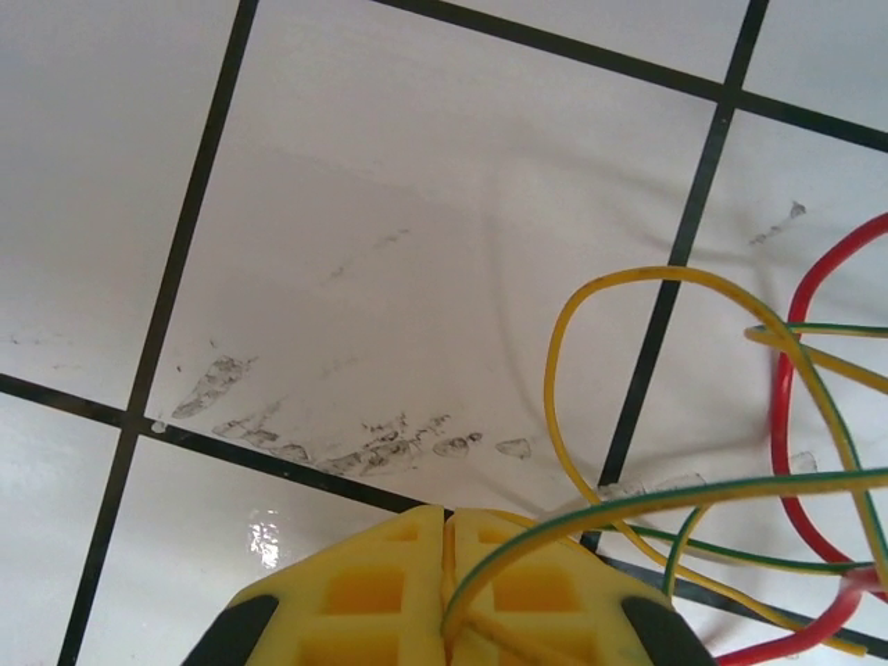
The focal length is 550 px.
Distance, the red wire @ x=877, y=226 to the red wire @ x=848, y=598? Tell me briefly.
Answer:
Looks like 77 mm.
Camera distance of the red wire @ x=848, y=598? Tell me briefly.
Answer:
Somewhere near 113 mm.
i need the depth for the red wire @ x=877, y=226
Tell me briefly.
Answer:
110 mm or so.
